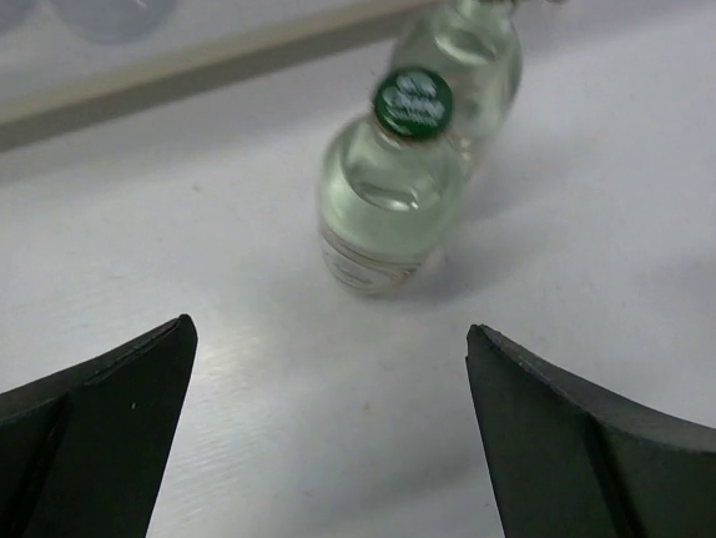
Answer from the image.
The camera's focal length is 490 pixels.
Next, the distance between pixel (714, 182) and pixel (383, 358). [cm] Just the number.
26.9

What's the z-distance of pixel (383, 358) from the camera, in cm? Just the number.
30.4

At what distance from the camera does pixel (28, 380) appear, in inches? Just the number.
11.3

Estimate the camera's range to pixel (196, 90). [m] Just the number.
0.346

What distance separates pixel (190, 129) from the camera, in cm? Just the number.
33.8

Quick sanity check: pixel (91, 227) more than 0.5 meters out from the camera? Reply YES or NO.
NO

